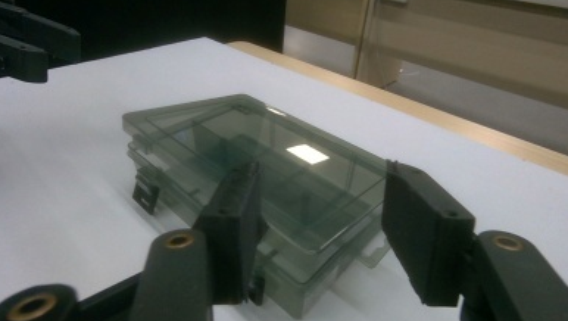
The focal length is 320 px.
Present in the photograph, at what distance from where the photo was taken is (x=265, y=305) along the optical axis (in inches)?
8.00

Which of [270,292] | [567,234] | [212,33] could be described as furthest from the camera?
[212,33]

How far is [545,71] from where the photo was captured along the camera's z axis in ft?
4.218

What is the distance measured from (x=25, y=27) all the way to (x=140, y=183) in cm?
14.7

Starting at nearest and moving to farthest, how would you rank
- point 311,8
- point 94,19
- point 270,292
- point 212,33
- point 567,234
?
point 270,292
point 567,234
point 94,19
point 212,33
point 311,8

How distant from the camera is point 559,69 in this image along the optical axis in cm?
125.2

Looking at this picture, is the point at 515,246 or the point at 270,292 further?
the point at 270,292

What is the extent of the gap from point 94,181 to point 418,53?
5.449ft

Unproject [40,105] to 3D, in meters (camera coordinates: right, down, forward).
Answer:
(-0.297, -0.067, 0.398)

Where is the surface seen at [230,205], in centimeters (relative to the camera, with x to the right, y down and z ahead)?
(-1.3, 1.1, 7.8)

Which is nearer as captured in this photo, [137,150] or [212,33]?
[137,150]

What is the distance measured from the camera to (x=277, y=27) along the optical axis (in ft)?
4.926

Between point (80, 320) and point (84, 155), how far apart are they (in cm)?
31.5

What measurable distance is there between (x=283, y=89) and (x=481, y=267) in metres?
0.434

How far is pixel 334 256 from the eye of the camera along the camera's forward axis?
187 mm

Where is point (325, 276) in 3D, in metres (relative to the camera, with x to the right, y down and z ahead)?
(0.024, 0.067, 0.183)

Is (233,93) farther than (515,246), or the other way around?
(233,93)

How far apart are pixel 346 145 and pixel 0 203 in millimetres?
291

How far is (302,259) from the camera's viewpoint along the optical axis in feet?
0.551

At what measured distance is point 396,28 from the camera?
1.617 metres

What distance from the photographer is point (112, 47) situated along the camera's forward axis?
37.40 inches

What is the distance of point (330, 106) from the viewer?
436 millimetres

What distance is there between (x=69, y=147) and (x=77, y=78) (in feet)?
0.597
